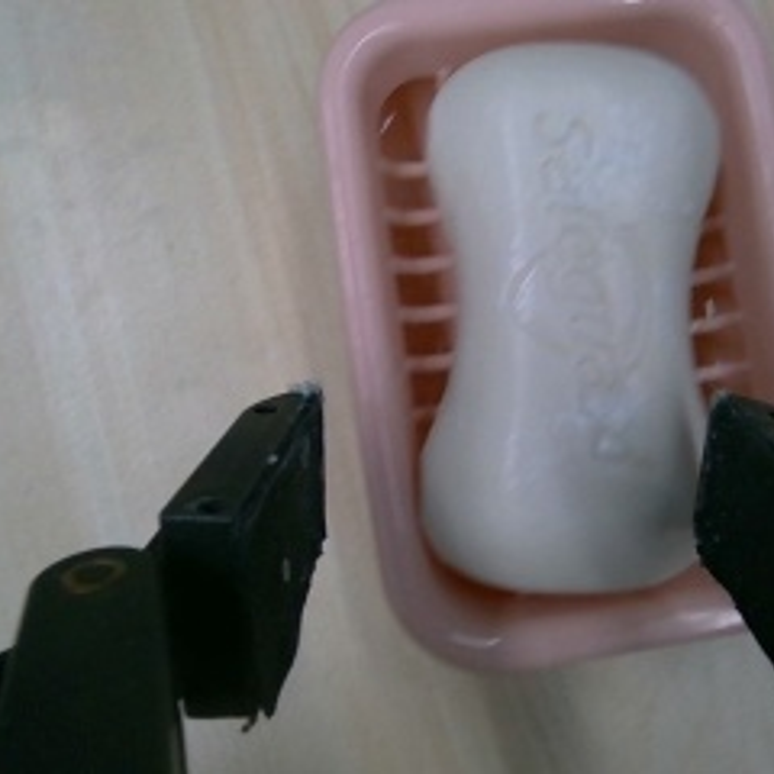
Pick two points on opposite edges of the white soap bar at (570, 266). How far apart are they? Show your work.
Physical span ≈ 9.0 cm
Edges: (565, 592), (575, 44)
Span in pixels = √((575 - 565)² + (592 - 44)²) = 548 px
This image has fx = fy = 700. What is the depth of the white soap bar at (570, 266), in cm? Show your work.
Distance from the camera = focal length · physical span / span in pixels = 700 · 9.0 / 548 = 11.5 cm
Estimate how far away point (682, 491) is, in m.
0.107
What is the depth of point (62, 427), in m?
0.151
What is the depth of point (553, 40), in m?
0.129
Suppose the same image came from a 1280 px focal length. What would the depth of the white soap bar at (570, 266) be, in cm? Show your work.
Distance from the camera = focal length · physical span / span in pixels = 1280 · 9.0 / 548 = 21.0 cm
